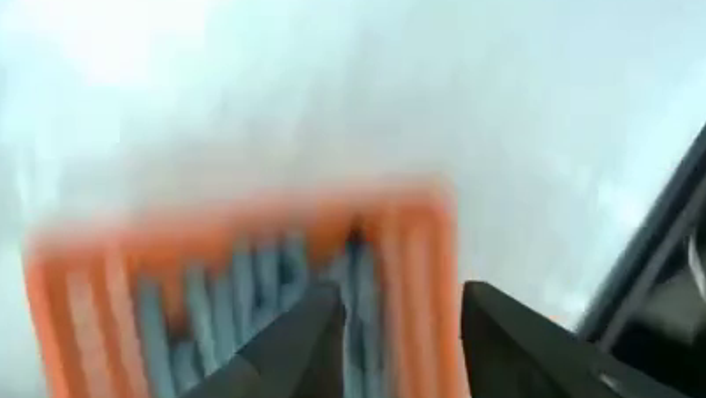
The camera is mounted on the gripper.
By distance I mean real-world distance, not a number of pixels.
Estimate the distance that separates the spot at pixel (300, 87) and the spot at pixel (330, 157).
~2.5cm.
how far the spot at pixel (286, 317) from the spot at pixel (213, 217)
~10.7cm.
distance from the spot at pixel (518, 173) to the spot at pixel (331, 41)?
~8.3cm.
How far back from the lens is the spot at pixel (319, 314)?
~8.9cm.
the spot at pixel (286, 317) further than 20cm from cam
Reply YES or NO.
NO.
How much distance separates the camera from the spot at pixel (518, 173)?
~21.0cm.
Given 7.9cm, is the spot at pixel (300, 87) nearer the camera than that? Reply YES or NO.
NO.
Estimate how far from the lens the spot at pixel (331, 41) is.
~18.9cm.
